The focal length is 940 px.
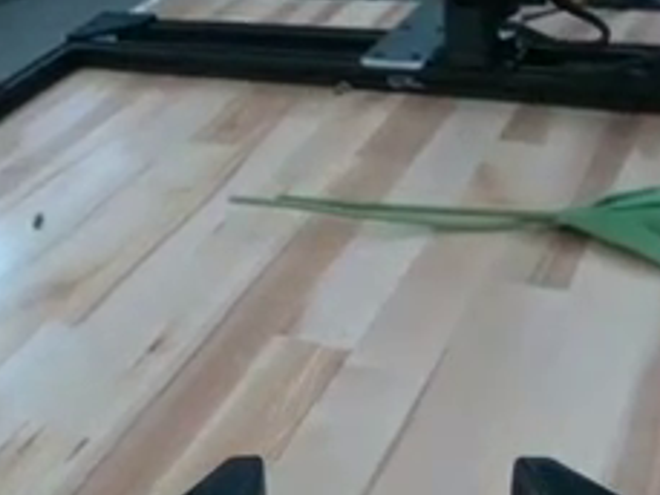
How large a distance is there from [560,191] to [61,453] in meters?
0.331

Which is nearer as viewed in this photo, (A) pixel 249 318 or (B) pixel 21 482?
(B) pixel 21 482

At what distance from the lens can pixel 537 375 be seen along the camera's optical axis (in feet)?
1.441

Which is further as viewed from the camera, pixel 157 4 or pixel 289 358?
pixel 157 4

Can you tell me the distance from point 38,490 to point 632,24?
0.571m

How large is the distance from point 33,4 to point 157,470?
148.43 inches

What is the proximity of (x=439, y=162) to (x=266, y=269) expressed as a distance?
15.1 centimetres

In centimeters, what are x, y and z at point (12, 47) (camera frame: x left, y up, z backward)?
(115.9, 72.5, -345.5)

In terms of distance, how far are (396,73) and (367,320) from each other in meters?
0.287

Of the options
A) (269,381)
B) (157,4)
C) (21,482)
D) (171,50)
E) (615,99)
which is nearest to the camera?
(21,482)

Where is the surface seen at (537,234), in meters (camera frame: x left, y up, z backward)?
(-0.118, 0.006, -0.541)

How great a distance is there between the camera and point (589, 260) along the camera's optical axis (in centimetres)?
51.3

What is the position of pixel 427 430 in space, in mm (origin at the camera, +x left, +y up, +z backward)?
(-44, -83, -417)

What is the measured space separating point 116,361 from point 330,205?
178 mm

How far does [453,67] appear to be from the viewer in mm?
702

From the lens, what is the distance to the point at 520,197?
57.7 centimetres

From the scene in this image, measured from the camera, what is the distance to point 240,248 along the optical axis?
0.564 m

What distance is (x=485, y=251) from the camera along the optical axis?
20.94 inches

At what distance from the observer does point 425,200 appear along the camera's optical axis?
1.922 ft

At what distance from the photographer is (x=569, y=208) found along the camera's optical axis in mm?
561

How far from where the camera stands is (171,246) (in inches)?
22.57

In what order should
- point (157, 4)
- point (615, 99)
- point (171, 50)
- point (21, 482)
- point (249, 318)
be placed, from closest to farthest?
point (21, 482)
point (249, 318)
point (615, 99)
point (171, 50)
point (157, 4)

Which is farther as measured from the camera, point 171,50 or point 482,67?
point 171,50
